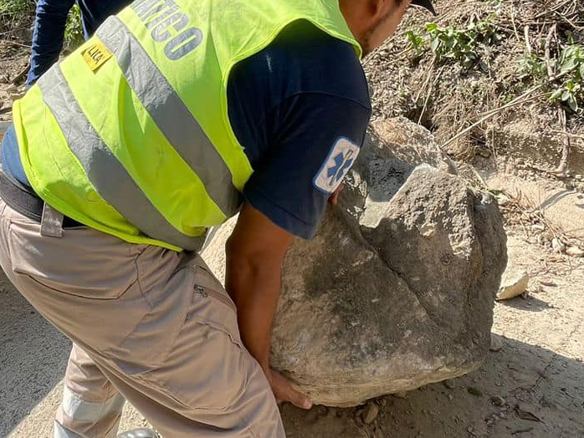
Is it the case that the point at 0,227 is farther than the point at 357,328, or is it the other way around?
the point at 357,328

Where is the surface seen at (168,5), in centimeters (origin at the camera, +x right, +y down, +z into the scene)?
(-29, -50, 125)

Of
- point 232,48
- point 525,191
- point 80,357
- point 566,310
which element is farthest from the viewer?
point 525,191

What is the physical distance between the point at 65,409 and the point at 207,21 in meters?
1.28

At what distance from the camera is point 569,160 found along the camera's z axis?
11.2ft

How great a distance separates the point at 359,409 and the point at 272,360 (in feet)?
1.43

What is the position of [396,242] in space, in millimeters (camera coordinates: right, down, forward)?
(345, 65, 2094)

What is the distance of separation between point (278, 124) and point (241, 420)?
0.75 meters

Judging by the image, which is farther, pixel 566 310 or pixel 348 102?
pixel 566 310

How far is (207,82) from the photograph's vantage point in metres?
1.16

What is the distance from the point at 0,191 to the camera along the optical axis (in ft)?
4.75

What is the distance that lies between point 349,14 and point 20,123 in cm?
89

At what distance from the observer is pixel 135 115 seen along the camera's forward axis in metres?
1.21

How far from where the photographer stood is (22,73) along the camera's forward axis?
5.80m

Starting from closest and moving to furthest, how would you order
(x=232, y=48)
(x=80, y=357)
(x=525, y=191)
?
(x=232, y=48), (x=80, y=357), (x=525, y=191)

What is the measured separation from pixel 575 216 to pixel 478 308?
1.56 m

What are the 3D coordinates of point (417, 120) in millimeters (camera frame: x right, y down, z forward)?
(835, -692, 3994)

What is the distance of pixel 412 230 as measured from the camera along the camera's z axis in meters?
2.08

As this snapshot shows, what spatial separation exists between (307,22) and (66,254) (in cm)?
76

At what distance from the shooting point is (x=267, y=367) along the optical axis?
1672 mm

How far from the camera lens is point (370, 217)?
2.23 m

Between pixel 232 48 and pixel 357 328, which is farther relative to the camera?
pixel 357 328

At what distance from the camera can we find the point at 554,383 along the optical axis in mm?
2413
